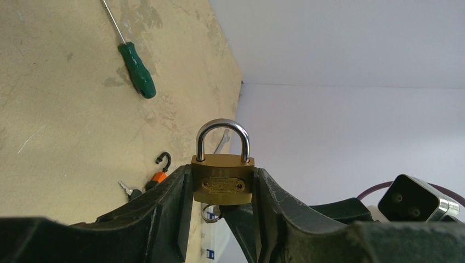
i wonder if the brass padlock is wider than 8.1 cm
Yes or no? Answer: No
Estimate depth: the hook. In cm, please. No need to be exact. Answer: 46 cm
Which has the lower depth value, the green-handled screwdriver or the brass padlock? Answer: The brass padlock
